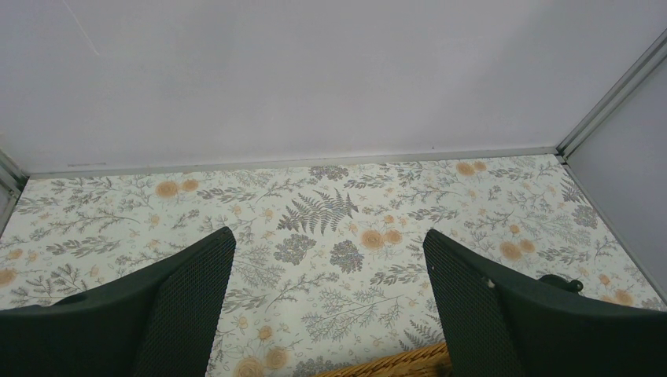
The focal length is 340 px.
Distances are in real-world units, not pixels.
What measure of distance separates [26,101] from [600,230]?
1050mm

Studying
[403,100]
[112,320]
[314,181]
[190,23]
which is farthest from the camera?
[314,181]

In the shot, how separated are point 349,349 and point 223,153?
42.2 centimetres

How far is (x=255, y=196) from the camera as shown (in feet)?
2.089

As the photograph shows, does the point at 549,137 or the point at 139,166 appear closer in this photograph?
the point at 139,166

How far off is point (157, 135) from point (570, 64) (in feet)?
2.552

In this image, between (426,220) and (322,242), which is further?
(426,220)

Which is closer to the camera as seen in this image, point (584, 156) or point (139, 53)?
point (139, 53)

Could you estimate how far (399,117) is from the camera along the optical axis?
2.192 feet

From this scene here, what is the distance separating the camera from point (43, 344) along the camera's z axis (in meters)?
0.051

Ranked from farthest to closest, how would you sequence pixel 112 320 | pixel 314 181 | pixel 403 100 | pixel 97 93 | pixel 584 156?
pixel 584 156, pixel 314 181, pixel 403 100, pixel 97 93, pixel 112 320

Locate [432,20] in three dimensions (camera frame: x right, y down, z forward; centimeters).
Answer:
(15.0, -26.5, 51.6)

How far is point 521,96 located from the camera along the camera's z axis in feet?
2.229

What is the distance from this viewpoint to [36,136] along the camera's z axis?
55.9 centimetres

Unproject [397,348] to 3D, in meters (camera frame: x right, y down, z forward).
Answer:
(0.093, 0.233, 0.502)

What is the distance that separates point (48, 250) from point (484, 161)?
846 mm

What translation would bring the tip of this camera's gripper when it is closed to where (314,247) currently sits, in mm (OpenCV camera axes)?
(-34, 77, 438)

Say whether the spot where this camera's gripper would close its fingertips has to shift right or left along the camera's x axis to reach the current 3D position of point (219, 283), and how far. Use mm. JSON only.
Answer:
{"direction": "left", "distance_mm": 42}

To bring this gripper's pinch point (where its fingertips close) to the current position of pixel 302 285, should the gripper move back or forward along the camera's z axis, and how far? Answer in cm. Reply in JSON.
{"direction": "forward", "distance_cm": 39.4}

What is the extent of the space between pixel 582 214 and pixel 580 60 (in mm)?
311

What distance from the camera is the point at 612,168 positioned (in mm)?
743

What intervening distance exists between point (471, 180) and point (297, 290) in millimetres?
441

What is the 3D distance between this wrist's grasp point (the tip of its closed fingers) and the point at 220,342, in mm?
415

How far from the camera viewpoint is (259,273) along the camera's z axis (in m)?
0.547

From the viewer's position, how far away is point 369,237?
61.2 cm

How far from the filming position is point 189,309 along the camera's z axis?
0.331 ft

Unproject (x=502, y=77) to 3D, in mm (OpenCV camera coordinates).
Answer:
(315, -217, 633)
